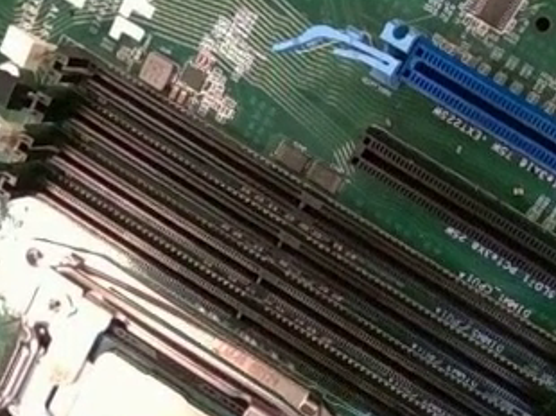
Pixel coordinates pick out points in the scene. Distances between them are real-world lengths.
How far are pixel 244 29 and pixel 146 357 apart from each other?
0.269 ft

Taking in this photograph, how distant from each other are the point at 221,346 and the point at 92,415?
0.126 feet

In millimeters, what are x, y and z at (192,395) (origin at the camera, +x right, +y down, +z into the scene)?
(-21, 46, 172)

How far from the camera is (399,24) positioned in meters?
0.14

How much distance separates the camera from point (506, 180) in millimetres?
152

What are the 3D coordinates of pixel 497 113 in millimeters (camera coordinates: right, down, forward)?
(44, -19, 142)

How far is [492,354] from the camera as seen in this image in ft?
0.51

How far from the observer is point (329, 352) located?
16.4 cm

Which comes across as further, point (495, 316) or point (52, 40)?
point (52, 40)

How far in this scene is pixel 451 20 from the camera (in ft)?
0.50

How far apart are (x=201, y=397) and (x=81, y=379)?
3.2 centimetres

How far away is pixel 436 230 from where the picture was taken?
0.16 meters

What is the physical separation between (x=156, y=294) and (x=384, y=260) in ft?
0.19

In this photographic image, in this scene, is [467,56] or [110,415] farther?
[110,415]

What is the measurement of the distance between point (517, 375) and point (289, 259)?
5.7 cm

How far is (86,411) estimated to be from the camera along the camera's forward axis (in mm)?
176

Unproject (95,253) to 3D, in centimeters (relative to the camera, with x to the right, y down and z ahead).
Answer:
(-4.5, 1.2, 17.7)

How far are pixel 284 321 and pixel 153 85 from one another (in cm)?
6.3

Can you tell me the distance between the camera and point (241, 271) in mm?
164

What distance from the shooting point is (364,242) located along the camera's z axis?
0.518ft
